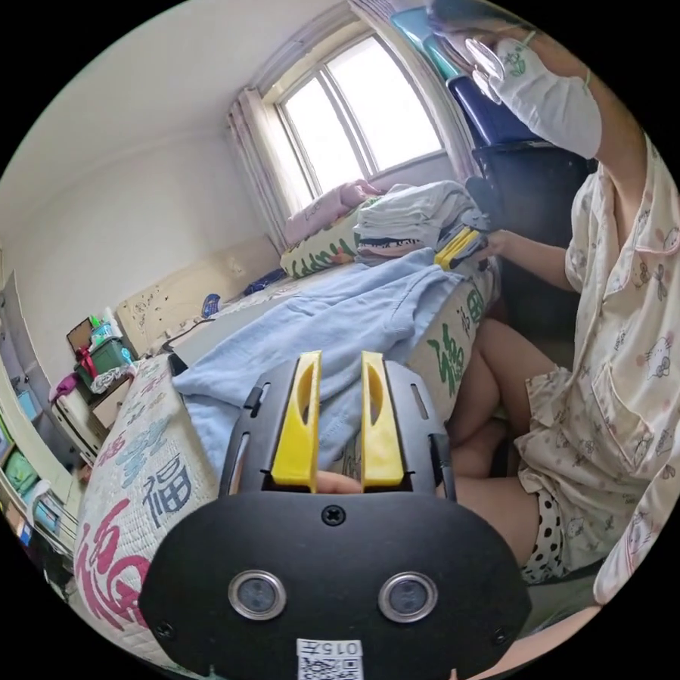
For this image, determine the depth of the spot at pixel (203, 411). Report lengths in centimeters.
21.9
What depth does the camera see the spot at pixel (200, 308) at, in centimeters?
188.5
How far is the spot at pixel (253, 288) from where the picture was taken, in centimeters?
197.3
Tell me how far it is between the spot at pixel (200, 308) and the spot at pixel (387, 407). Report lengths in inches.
91.8
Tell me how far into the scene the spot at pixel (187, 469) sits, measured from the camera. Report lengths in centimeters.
16.4
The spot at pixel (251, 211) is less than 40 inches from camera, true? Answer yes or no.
no
